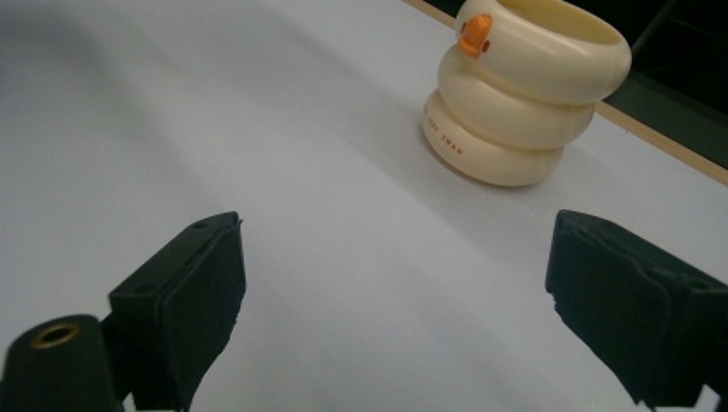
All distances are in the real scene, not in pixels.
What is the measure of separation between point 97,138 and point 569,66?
0.842 feet

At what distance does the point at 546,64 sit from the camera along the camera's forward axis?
0.190 m

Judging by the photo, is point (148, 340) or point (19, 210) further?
point (19, 210)

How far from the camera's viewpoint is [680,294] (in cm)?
6.1

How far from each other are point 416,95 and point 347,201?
0.150 meters

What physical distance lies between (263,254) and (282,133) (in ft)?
0.320

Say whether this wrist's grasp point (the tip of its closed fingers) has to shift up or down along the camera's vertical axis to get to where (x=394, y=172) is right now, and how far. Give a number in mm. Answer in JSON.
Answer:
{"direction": "up", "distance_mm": 28}

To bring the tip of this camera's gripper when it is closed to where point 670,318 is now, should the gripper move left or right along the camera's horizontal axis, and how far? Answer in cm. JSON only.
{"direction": "right", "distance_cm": 4.3}

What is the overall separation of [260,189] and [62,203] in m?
0.091

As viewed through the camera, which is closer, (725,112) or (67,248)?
(67,248)

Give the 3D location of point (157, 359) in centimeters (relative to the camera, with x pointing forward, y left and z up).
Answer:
(6.2, 3.5, -2.6)

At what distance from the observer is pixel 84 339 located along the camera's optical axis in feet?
0.186

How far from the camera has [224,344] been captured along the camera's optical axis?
0.082m

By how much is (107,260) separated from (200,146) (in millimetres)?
85

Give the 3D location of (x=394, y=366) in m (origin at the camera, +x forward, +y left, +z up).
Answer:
(0.157, -0.013, -0.068)

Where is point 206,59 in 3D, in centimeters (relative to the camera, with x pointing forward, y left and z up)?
(28.6, 12.0, 11.3)

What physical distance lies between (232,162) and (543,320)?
0.190m

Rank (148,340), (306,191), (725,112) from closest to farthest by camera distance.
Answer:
(148,340)
(306,191)
(725,112)

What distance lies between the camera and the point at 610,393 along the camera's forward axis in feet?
0.559

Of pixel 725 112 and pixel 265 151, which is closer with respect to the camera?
pixel 265 151

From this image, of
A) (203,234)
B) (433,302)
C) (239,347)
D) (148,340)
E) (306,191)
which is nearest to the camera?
(148,340)

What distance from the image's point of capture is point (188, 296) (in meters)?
0.068

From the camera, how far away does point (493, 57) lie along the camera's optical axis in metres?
0.200

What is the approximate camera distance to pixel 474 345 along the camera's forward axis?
6.77 inches

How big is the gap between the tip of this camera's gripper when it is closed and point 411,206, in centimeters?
11.5

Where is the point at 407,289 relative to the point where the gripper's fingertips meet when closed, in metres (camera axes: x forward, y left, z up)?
(0.073, -0.013, -0.035)

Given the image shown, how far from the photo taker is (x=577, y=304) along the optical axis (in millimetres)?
83
